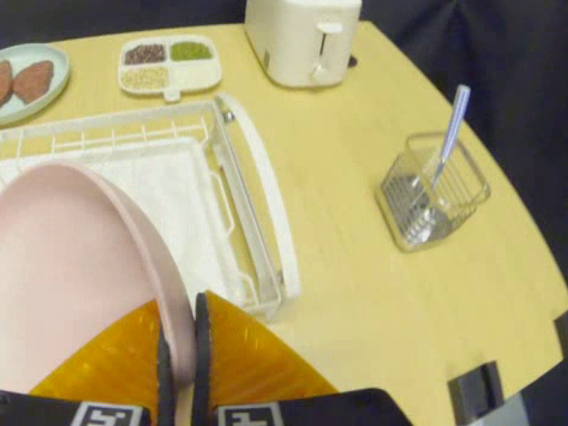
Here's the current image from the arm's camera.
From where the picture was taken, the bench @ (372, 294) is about 39.3 centimetres away.
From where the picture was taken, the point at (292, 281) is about 29.5 centimetres away.
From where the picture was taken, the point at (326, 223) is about 43.9 centimetres away.
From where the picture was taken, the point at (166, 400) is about 8.3 centimetres away.
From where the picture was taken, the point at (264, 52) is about 54.8 centimetres away.
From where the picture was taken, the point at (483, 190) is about 35.2 centimetres away.
